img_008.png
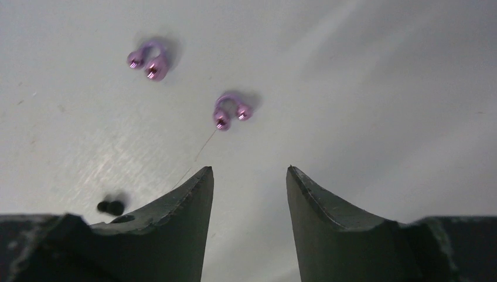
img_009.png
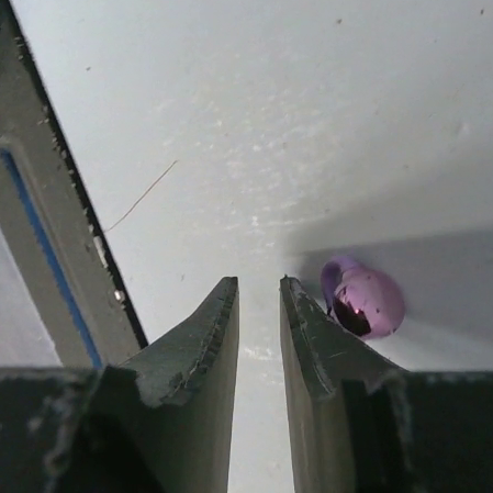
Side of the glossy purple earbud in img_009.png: right.
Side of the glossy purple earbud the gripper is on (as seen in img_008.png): right
